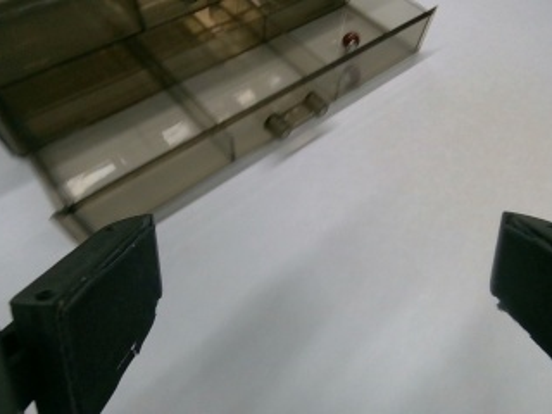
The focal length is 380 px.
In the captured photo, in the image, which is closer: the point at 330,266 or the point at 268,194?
the point at 330,266

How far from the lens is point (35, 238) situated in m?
0.167

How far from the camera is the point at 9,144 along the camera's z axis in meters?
0.177

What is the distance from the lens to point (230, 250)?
16.5 cm

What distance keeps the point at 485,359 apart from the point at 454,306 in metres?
0.022

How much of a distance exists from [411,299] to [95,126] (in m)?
0.177

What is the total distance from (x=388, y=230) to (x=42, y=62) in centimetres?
17.1

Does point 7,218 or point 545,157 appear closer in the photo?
point 7,218

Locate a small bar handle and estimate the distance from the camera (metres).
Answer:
(295, 118), 0.185 metres

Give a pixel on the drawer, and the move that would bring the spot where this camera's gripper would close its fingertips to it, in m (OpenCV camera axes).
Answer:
(206, 95), offset (-0.052, -0.071, 0.101)

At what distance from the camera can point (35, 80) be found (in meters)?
0.170

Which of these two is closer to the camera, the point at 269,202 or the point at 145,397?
the point at 145,397

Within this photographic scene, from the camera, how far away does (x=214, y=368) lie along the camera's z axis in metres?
0.139

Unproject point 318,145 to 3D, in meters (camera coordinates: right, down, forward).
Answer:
(0.023, -0.032, 0.198)

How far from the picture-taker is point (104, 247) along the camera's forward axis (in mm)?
74

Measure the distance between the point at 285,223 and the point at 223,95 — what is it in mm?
89

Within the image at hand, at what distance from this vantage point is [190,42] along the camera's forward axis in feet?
0.675

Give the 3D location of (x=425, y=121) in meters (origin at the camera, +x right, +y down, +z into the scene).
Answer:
(0.085, -0.048, 0.209)

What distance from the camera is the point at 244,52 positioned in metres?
0.233
